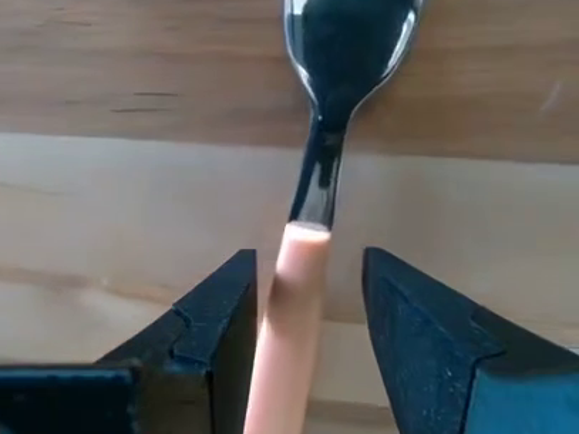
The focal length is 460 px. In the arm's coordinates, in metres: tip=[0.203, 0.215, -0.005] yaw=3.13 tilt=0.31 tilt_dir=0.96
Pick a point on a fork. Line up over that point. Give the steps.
Fork: at (323, 144)
Spot straight below the gripper: (316, 264)
Gap right in the image ~ 0.000 m
Gap up in the image ~ 0.031 m
Image right, in the arm's axes = (cos(yaw), sin(yaw)) = (cos(3.13), sin(3.13)) = (-1.000, 0.012)
Image up, in the arm's axes = (-sin(yaw), cos(yaw)) = (-0.012, -1.000)
Move = gap right * image right + gap up * image up = 0.000 * (-1.000, 0.012) + 0.031 * (-0.012, -1.000) = (0.000, -0.031) m
Target = tip + move = (0.203, 0.215) + (0.000, -0.031) = (0.203, 0.184) m
Length of the move = sqrt(0.000**2 + (-0.031)**2) = 0.031 m
Lined up to begin with (within 0.02 m)? 0.031 >= 0.02, so no
